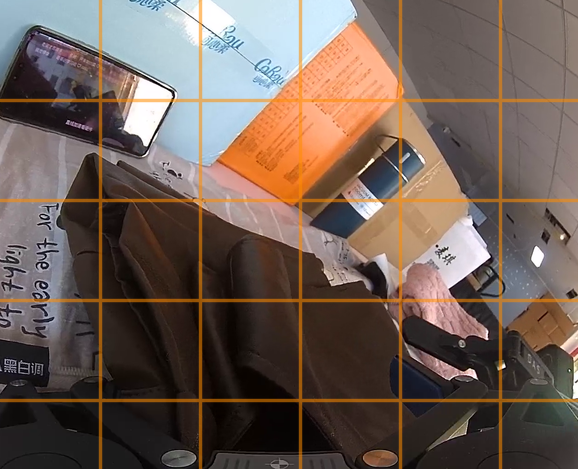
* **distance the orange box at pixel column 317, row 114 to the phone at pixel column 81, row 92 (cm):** 34.7
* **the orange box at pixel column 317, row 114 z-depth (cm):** 49.6
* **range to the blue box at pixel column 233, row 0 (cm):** 26.0
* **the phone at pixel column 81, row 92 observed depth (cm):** 22.4
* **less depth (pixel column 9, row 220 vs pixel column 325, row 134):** pixel column 9, row 220
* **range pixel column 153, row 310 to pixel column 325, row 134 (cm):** 46.3
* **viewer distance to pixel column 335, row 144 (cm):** 54.4
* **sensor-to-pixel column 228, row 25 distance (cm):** 28.0
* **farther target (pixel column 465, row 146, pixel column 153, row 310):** pixel column 465, row 146
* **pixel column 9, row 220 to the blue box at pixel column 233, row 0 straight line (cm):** 26.0
